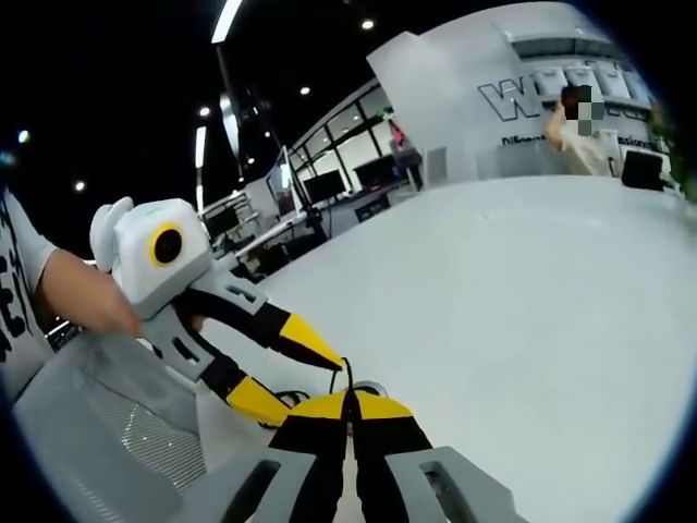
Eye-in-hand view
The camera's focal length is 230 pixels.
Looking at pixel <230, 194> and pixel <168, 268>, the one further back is pixel <230, 194>.
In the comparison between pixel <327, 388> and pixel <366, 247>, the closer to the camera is pixel <327, 388>.
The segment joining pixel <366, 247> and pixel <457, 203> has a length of 33.2 centimeters.
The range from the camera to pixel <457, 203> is 60.8 centimeters.
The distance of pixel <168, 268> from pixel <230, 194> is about 497.9 centimeters.
